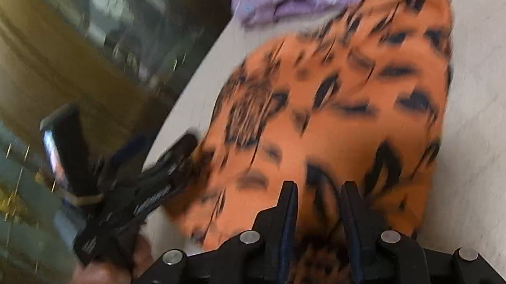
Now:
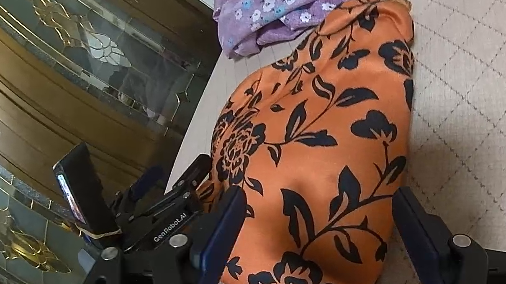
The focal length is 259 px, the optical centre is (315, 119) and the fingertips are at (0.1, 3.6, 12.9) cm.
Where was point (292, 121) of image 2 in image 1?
[323, 90]
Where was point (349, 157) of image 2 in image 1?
[389, 133]
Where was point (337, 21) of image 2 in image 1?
[380, 0]
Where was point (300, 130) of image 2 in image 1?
[332, 101]
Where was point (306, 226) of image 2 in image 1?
[336, 203]
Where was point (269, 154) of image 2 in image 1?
[292, 122]
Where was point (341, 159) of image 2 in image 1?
[379, 134]
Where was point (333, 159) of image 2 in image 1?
[370, 134]
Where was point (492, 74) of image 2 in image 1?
out of view
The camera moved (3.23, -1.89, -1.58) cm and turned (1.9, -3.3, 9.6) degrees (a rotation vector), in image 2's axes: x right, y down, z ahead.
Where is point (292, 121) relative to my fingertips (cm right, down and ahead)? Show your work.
In image 1: (323, 90)
Lens distortion: small
With the camera's turn undone = (323, 90) rotated by (-1.9, 3.3, -9.6) degrees = (334, 96)
Disparity in x = 334 - 292 = 42 px
Pixels from centre = 334 - 315 = 19 px
Depth = (focal length * move right - pixels from centre * move ahead) / disparity = (259 * 3.23 - 19 * (-1.58)) / 42 = (836.57 - (-30.02)) / 42 = 866.59 / 42 = 20.6 cm
Right of the camera = (x - centre x) * depth / focal length = (292 - 315) * 20.6 / 259 = -1.8 cm
Down from the camera = (y - centre y) * depth / focal length = (121 - 119) * 20.6 / 259 = 0.2 cm
Offset = (right, down, depth) - fingertips = (-1.8, 0.2, 20.6) - (0.1, 3.6, 12.9) = (-1.9, -3.4, 7.7) cm
Would closing now pinch that exact spot? no
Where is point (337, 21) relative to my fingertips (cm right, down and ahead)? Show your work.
In image 1: (380, 0)
Lens distortion: too large to triangulate
Estimated depth ≈ 21.5 cm
Right of the camera ≈ 1.9 cm
Down from the camera ≈ -8.7 cm
Offset = (right, down, depth) - fingertips = (1.9, -8.7, 21.5) - (0.1, 3.6, 12.9) = (1.8, -12.3, 8.6) cm
Would closing now pinch that exact spot? no
